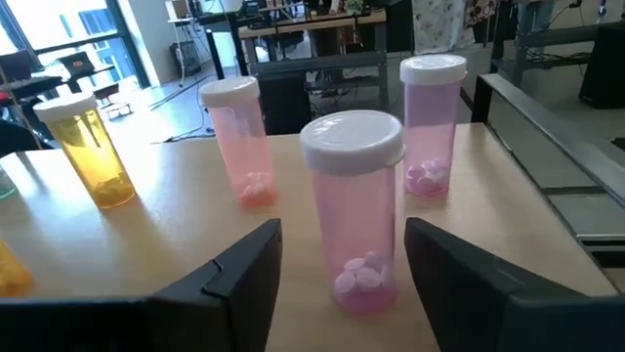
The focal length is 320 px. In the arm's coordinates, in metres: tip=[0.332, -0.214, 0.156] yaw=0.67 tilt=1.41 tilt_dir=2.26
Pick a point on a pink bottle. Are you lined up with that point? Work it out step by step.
Pink bottle: at (354, 211)
Where the gripper would land if lowered vertically: (349, 229)
Error right in the picture ≈ 0.003 m
Error up in the picture ≈ -0.017 m, ignoring height (the point only appears above the landing spot because of the viewpoint)
Picture right, in the arm's axes = (cos(yaw), sin(yaw)) = (cos(0.67), sin(0.67)) = (0.784, 0.621)
Picture up, in the arm's axes = (-sin(yaw), cos(yaw)) = (-0.621, 0.784)
Move = error right * picture right + error up * picture up = 0.003 * (0.784, 0.621) + (-0.017) * (-0.621, 0.784) = (0.013, -0.011) m
Goal = tip + move = (0.332, -0.214) + (0.013, -0.011) = (0.345, -0.225) m
Distance to move = sqrt(0.013^2 + (-0.011)^2) = 0.017 m
Lined up (within 0.02 m)? 0.017 < 0.02, so yes
